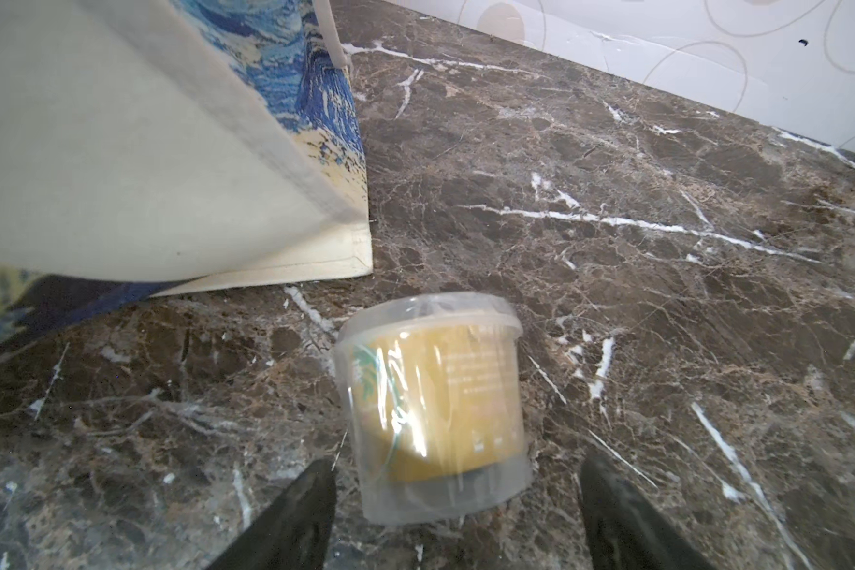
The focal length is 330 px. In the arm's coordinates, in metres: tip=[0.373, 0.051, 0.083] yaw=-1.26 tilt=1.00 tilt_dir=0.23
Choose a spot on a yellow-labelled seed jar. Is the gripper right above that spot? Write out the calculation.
Yellow-labelled seed jar: pixel (425, 355)
Spot straight below the gripper: (455, 475)
Offset right in the image: about -0.012 m
Offset up in the image: about 0.032 m
Image right, in the arm's axes = (cos(yaw), sin(yaw)) = (cos(-1.26), sin(-1.26)) = (0.306, -0.952)
Image up, in the arm's axes = (-sin(yaw), cos(yaw)) = (0.952, 0.306)
Move = offset right * image right + offset up * image up = -0.012 * (0.306, -0.952) + 0.032 * (0.952, 0.306) = (0.027, 0.021) m
Goal = tip + move = (0.373, 0.051) + (0.027, 0.021) = (0.400, 0.072) m
Length of the move = sqrt(0.027^2 + 0.021^2) = 0.034 m
Lined up (within 0.02 m)? 0.034 >= 0.02, so no
